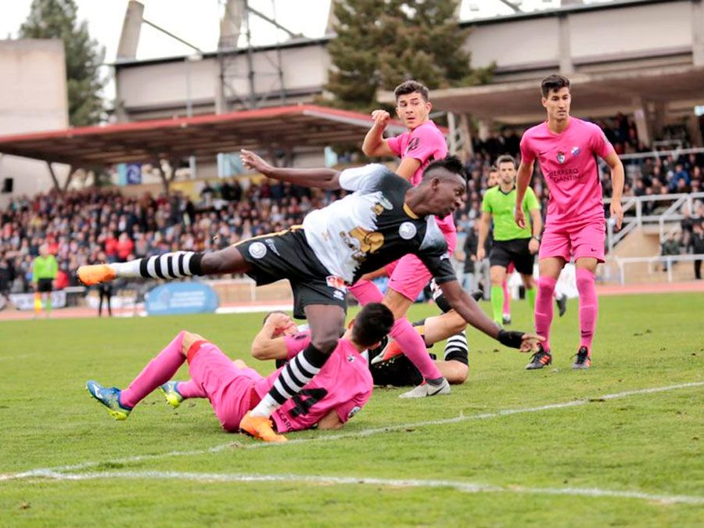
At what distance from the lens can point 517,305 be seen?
28.4 meters

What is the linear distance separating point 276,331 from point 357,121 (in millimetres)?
40071

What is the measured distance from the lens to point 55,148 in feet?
180

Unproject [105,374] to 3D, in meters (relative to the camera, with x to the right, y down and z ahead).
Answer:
(-2.60, 1.17, 13.90)

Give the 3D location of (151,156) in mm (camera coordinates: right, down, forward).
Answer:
(-8392, -4516, 55016)

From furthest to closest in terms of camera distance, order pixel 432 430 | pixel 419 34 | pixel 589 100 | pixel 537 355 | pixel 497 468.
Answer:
1. pixel 419 34
2. pixel 589 100
3. pixel 537 355
4. pixel 432 430
5. pixel 497 468

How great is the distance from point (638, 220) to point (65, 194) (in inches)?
1110

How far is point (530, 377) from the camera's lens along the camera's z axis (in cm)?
1101

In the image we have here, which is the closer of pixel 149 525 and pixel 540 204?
pixel 149 525

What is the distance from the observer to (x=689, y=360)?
11.6 meters

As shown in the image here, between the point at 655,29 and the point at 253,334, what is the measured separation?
1484 inches

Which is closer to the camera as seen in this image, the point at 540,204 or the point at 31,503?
the point at 31,503

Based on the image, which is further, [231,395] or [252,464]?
[231,395]

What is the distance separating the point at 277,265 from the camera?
8202 millimetres

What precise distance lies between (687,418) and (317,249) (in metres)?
2.46

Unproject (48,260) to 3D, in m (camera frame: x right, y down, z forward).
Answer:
(-8.29, -0.09, 36.01)

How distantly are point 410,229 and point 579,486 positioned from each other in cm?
279

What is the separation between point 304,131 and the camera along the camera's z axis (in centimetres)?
5071

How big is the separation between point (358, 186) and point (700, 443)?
8.96ft

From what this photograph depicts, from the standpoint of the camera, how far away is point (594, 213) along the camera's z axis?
11.8 m

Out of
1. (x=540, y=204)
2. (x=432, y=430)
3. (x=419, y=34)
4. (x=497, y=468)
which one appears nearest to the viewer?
(x=497, y=468)

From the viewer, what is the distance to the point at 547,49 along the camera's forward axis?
57.4 meters

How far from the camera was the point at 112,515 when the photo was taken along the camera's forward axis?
220 inches
